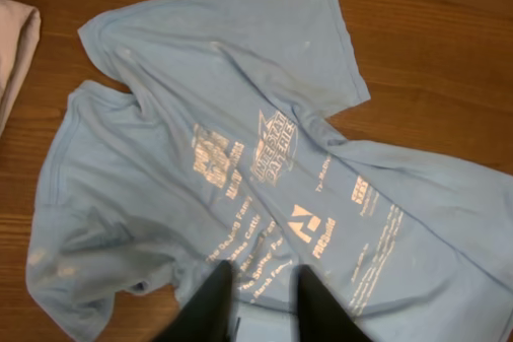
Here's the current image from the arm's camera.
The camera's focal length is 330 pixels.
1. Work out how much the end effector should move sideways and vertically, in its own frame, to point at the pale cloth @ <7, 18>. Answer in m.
Aligning the claw with the pale cloth @ <7, 18> in the tool frame takes 0.270 m to the left and 0.055 m up.
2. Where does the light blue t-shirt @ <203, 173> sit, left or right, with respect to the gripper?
Compared with the jaws, the light blue t-shirt @ <203, 173> is off to the left.
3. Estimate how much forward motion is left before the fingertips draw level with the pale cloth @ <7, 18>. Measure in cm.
Along the gripper's pointing direction, the pale cloth @ <7, 18> lies ahead of the fingertips by 29.7 cm.
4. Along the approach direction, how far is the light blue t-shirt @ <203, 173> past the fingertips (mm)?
Measured along the approach axis, the fingertips are short of the light blue t-shirt @ <203, 173> by 288 mm.
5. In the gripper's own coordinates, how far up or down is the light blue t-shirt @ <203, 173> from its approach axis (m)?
The up/down offset of the light blue t-shirt @ <203, 173> from the tool axis, in the gripper frame, is 0.121 m down.
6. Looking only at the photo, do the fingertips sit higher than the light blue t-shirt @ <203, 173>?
No.
